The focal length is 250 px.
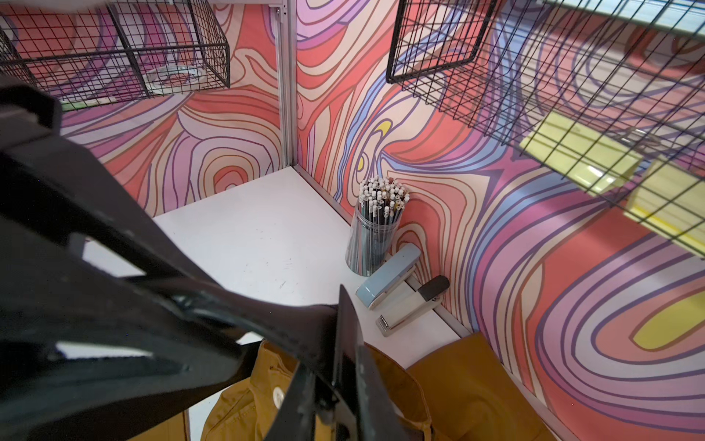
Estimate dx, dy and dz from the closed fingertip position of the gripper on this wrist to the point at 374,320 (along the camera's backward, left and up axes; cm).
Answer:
(-37.1, -6.3, -12.6)

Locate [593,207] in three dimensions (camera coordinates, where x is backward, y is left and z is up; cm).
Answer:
(-29.2, -30.0, 1.5)

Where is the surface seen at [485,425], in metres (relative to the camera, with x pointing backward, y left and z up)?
(-0.373, -0.221, -0.290)

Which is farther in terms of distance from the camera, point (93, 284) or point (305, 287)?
point (305, 287)

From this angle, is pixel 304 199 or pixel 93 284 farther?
pixel 304 199

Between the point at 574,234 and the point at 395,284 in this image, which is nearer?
the point at 574,234

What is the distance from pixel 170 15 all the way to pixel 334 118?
33.2cm

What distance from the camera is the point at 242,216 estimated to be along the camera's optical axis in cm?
59.4

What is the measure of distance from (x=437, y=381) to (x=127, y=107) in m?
0.73

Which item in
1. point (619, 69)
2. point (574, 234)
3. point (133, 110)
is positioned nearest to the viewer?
point (619, 69)

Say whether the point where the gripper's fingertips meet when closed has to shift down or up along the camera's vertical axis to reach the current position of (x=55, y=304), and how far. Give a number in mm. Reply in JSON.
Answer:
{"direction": "up", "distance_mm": 34}

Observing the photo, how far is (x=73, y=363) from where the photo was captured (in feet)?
0.25

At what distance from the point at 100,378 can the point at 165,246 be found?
1.60 inches

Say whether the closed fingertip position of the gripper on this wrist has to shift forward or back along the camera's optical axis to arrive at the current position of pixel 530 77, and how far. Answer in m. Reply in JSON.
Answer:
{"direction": "forward", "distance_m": 0.193}

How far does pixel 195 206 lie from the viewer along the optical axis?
1.965ft

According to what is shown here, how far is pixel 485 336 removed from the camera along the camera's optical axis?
0.47 meters

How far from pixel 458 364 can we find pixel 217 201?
2.005ft

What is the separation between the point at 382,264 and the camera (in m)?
0.51

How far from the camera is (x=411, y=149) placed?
44.9cm

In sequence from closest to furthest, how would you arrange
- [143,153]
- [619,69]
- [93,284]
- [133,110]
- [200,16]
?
[93,284]
[619,69]
[200,16]
[133,110]
[143,153]

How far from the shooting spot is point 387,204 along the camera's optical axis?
16.00 inches

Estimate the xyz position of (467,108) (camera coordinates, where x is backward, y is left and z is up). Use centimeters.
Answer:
(-35.6, -18.3, 15.1)

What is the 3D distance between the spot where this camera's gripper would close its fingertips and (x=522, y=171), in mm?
361

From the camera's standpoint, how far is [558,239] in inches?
12.96

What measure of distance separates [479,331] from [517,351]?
0.207 ft

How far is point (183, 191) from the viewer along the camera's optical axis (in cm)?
62.7

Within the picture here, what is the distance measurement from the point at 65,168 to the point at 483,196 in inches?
17.15
